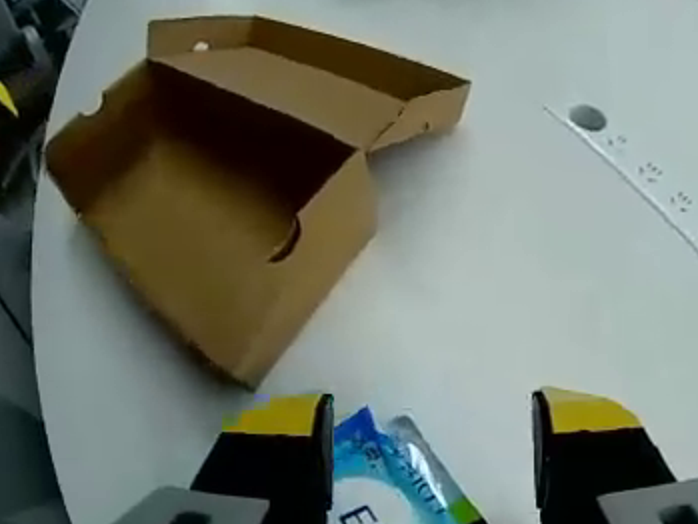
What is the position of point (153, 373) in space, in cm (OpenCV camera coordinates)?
(-15.5, 8.8, 29.7)

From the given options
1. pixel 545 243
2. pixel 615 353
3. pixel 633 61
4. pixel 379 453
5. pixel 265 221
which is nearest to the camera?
pixel 379 453

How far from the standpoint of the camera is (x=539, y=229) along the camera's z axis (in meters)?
0.306

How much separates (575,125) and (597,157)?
45 millimetres

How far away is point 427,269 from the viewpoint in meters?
0.306

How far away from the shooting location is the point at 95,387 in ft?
0.976

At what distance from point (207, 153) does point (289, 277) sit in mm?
219

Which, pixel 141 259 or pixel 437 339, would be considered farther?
pixel 141 259

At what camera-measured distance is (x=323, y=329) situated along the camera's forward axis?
0.296 metres

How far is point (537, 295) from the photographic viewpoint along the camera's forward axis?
11.00 inches

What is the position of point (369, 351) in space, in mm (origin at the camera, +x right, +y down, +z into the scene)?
(12, 60, 283)

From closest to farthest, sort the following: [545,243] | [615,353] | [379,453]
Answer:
[379,453] < [615,353] < [545,243]

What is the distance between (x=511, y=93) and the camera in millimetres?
387

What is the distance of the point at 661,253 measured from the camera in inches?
10.75

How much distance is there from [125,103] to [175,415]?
301mm

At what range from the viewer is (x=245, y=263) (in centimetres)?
32.9

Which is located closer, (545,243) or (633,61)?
(545,243)

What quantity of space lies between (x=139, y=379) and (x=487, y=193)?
321 mm

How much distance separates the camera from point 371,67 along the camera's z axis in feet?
1.267

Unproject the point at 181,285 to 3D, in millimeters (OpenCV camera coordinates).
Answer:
(-138, 21, 327)

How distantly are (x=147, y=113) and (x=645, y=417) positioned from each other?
1.714 feet

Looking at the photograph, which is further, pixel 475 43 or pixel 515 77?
pixel 475 43

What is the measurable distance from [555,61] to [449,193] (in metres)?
0.244
